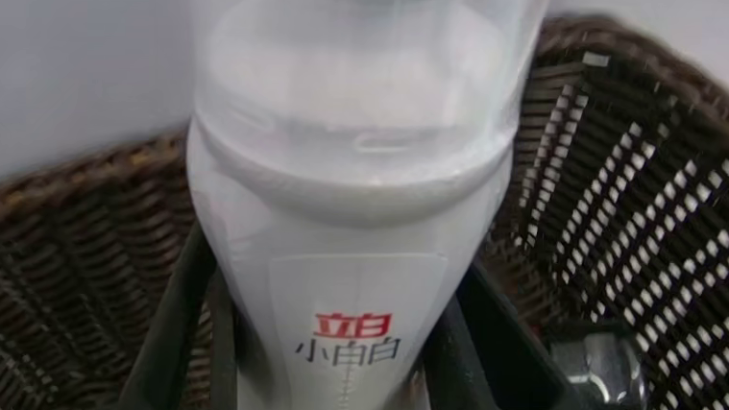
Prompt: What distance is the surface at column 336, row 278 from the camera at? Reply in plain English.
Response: Approximately 10.8 cm.

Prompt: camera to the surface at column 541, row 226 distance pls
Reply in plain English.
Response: Roughly 28.0 cm from the viewpoint.

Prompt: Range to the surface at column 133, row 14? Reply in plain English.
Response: 17.0 cm from the camera.

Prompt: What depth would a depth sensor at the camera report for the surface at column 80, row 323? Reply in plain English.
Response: Around 22.0 cm.

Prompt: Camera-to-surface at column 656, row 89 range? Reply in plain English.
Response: I'd estimate 22.5 cm.

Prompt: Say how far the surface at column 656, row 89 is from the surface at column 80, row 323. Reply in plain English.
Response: Straight line: 22.0 cm.

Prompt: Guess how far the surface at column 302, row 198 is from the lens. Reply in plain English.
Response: That's 9.9 cm.

